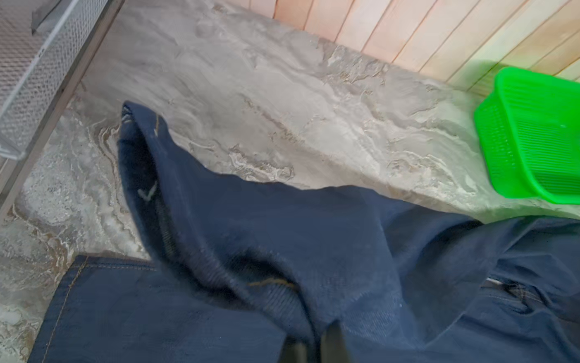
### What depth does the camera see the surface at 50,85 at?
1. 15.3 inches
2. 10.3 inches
2.

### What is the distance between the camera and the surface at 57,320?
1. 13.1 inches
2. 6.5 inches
1.

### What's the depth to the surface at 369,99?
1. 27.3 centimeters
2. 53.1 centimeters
2.

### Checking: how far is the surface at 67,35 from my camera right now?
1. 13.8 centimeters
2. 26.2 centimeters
2.

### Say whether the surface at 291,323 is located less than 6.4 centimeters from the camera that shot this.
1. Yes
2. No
2.

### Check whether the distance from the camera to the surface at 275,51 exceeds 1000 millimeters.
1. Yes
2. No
2.

